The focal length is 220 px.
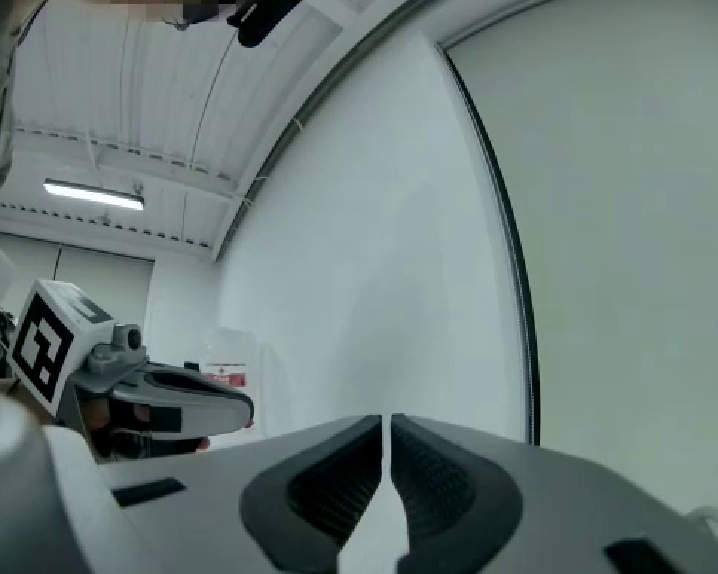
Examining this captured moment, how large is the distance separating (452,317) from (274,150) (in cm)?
209.7

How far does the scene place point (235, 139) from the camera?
172.0 centimetres

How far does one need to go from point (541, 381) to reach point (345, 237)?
631mm

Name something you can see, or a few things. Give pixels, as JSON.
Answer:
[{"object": "lit tube lamp", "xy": [92, 195]}, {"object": "ribbed white ceiling", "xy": [130, 92]}]

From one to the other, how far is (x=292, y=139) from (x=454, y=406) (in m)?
2.044

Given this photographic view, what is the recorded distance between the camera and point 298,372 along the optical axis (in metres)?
0.776

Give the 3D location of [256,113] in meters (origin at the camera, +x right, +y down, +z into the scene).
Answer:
(-0.824, -1.356, 1.502)

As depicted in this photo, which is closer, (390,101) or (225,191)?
(390,101)

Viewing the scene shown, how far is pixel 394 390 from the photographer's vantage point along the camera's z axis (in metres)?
0.433

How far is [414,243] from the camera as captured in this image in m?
0.472

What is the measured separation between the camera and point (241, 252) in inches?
85.99

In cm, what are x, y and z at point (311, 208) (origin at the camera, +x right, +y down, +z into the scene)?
(-20.8, -33.8, 96.1)

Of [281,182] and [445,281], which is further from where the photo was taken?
[281,182]

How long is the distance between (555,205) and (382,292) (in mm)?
443

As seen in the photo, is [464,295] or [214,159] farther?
[214,159]

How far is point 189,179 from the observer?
1.960 meters

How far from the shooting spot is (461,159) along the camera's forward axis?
41.2 centimetres

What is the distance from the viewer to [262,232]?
5.230 feet
